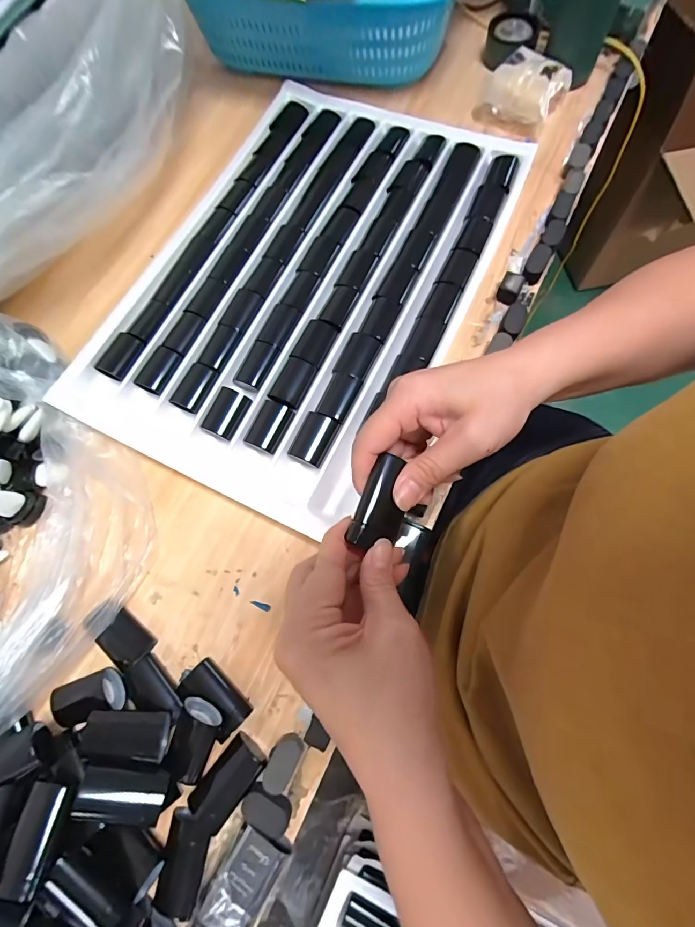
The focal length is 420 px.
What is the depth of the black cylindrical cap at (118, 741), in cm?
32.7
